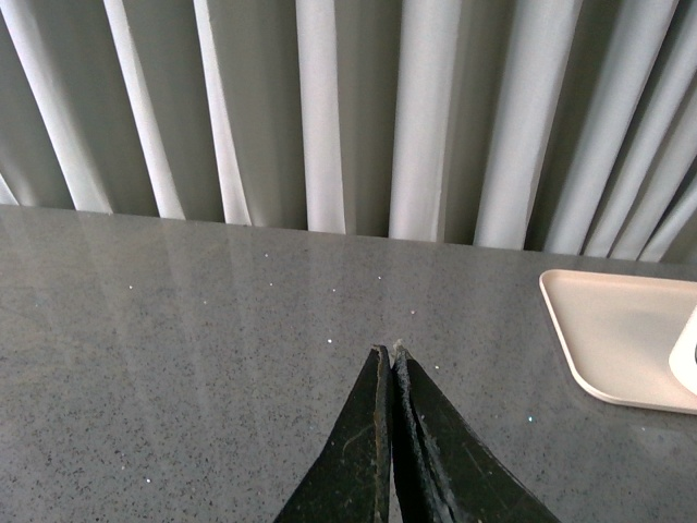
Prompt: Which sits closer to the camera, point <583, 360> or point <432, 181>, in this frame?
Response: Point <583, 360>

Prompt: Is point <231, 427> out past 60 centimetres from the camera?
Response: No

Prompt: Let me check the distance from point <264, 192> to point <432, 181>. Round it. Spell it out.
Response: Twenty-six centimetres

Prompt: Is point <406, 193> less than 100 centimetres out from the lens?
Response: Yes

